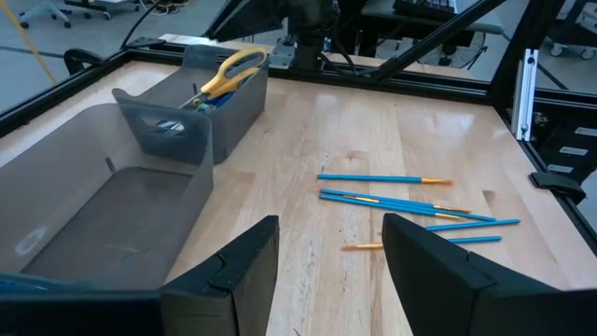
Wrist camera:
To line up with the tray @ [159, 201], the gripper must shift left.
